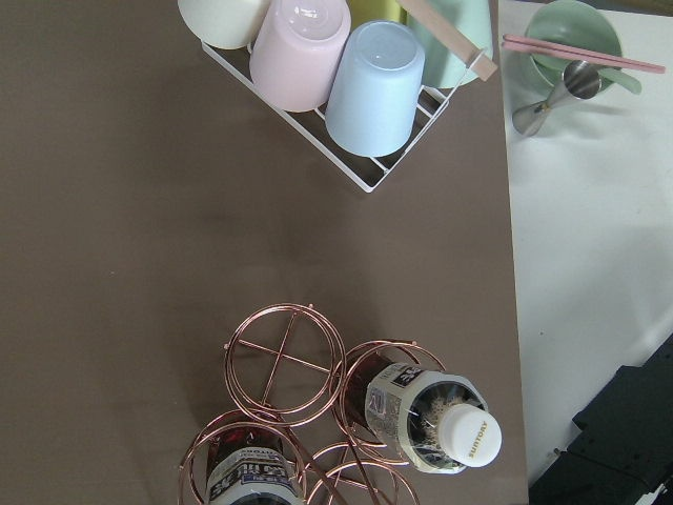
Relative to the camera, pixel [653, 278] sits at a depth of 65 centimeters.
A straight line from pixel [537, 293] to pixel [379, 384] would be 34 centimeters long.
Measured from the camera, pixel [537, 293] is 62 centimeters away.
Looking through the camera, pixel [103, 363] is about 44 centimeters away.
Given pixel [379, 384] and pixel [326, 216], the farther one from the lens is pixel [326, 216].
From the lens, pixel [162, 257] is about 46 centimeters away.
